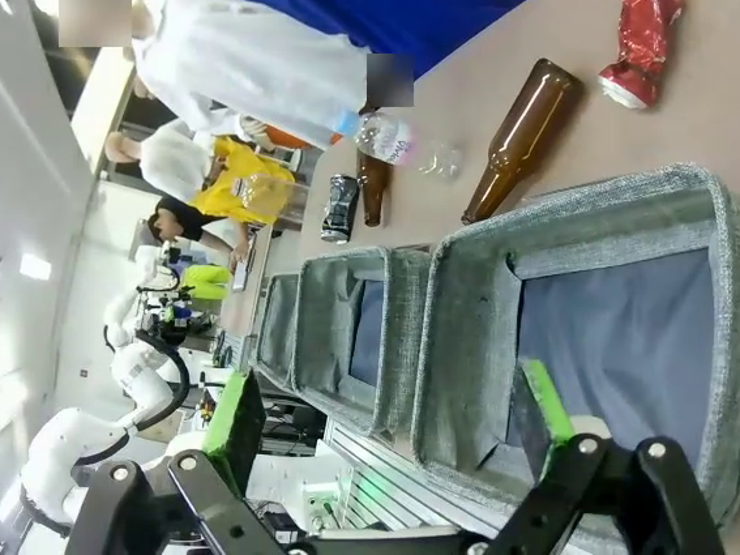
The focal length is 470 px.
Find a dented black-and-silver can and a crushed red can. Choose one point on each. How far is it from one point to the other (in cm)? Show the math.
Dented black-and-silver can: at (339, 208), depth ≈ 91.0 cm
Crushed red can: at (640, 13), depth ≈ 31.5 cm
Gap across the image ≈ 31.1 cm
Depth gap = 91.0 - 31.5 = 59.5 cm
Distance = sqrt(gap across the image^2 + depth gap^2) = sqrt(31.1^2 + 59.5^2) = 67.1 cm
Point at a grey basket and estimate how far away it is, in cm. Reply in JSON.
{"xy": [727, 267], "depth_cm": 18.8}
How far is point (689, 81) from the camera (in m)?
0.305
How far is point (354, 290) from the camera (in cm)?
79.0
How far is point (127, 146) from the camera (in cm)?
233.9
